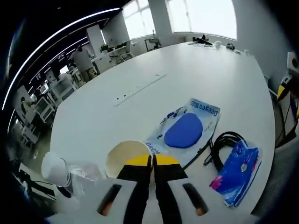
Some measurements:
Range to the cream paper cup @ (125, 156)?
12.2 cm.

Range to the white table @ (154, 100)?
34.1 cm.

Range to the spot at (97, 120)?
32.8 cm.

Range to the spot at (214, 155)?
15.9 cm.

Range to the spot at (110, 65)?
271.7 cm.

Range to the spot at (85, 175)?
18.2 cm.

